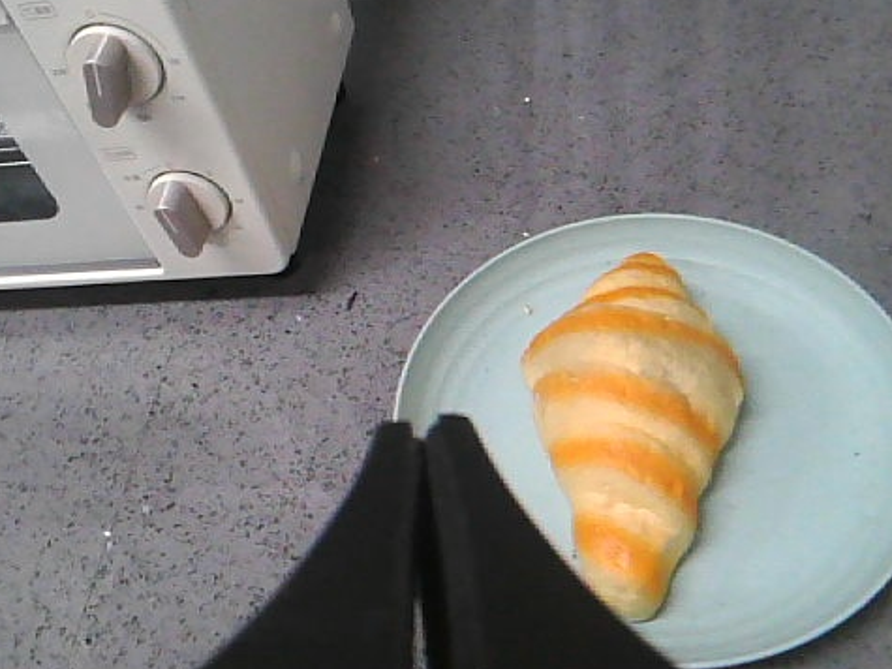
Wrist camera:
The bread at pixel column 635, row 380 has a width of 7.4 centimeters.
